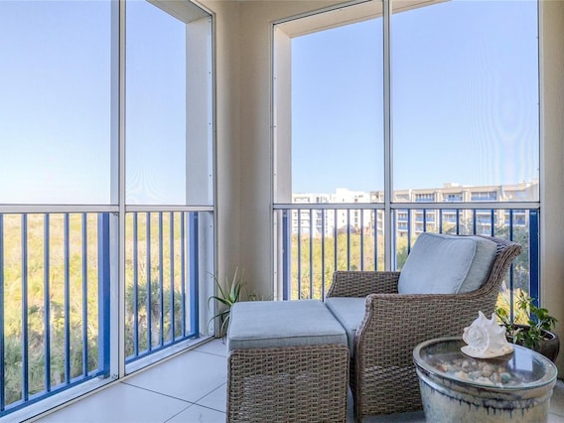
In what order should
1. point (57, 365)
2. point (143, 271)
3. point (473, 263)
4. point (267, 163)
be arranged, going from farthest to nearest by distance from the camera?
point (267, 163) > point (143, 271) > point (57, 365) > point (473, 263)

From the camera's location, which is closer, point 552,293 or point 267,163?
point 552,293

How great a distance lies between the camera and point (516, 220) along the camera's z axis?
8.45 feet

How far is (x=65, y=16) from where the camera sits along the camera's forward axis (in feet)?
7.19

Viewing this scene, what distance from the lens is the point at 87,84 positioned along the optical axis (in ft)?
7.59

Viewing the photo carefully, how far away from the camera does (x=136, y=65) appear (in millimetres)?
2619

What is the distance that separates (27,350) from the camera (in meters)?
2.18

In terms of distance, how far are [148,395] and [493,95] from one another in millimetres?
2837

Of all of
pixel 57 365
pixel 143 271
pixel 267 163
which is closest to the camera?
pixel 57 365

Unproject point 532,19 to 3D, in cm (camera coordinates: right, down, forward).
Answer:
(161, -123, 247)

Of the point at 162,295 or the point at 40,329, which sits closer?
the point at 40,329

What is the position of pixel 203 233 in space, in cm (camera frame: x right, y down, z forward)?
(-65, 18, 325)

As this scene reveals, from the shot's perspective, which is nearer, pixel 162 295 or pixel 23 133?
pixel 23 133

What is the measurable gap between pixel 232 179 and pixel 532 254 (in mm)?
2320

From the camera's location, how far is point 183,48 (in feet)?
10.1

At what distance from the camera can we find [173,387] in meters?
2.35

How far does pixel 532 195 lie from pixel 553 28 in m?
1.03

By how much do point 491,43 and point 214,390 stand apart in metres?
2.82

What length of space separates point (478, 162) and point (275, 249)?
1.70 metres

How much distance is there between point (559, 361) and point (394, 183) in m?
1.52

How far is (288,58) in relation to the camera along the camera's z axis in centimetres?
341

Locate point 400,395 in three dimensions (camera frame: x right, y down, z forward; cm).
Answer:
(57, 88, 187)

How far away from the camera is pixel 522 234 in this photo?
2.56 m
